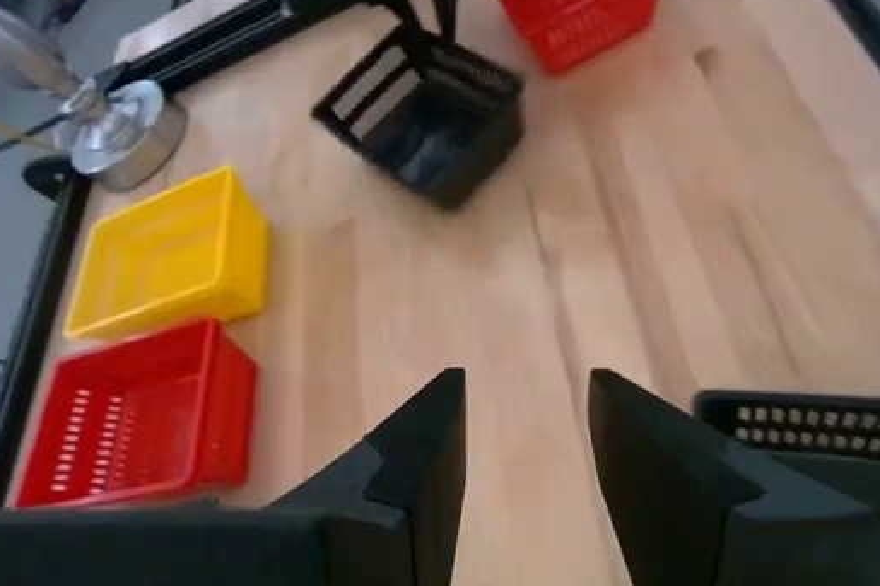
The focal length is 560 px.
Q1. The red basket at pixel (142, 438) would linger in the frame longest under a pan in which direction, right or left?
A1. left

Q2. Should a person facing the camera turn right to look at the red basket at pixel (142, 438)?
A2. yes

